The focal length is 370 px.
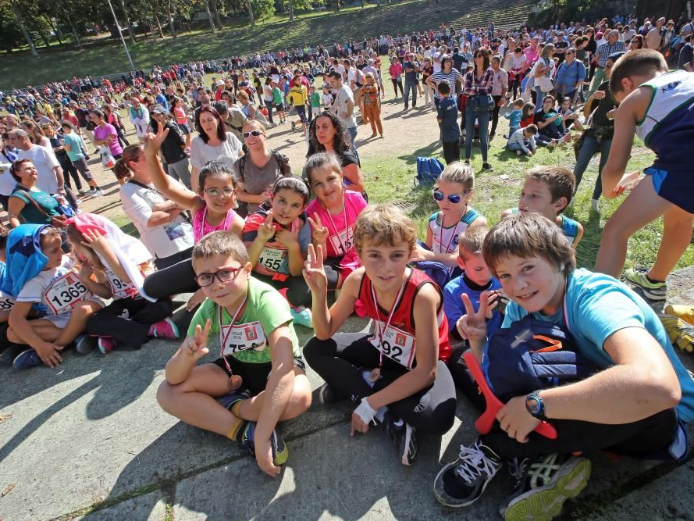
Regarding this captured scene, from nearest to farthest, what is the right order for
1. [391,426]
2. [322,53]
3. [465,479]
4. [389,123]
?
[465,479]
[391,426]
[389,123]
[322,53]

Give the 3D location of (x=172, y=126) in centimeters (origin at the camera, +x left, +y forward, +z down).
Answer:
(295, 624, -227)

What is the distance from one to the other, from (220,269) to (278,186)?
129cm

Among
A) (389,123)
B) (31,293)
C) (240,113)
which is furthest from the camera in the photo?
(389,123)

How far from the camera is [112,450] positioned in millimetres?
2477

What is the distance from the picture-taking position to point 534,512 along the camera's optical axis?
1.63 meters

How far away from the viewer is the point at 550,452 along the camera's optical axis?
1.69 meters

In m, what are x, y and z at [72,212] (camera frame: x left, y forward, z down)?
(4.36, 5.83, -0.76)

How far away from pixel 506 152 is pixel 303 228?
6.19 metres

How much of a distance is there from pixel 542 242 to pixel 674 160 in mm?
1606

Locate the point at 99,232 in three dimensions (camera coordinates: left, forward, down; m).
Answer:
(2.24, 3.33, -0.25)

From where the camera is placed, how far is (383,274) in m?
2.14

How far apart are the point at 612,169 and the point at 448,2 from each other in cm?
5801

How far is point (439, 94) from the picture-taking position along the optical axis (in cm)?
747

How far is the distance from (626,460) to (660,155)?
1978 mm

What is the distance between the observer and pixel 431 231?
11.4 feet

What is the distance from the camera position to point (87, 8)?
5554 centimetres

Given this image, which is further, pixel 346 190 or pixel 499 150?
pixel 499 150

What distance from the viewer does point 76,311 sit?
3438mm

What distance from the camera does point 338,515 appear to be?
1.89 m

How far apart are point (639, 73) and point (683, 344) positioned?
202 centimetres

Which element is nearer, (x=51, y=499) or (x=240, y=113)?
(x=51, y=499)

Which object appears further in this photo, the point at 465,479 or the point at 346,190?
the point at 346,190
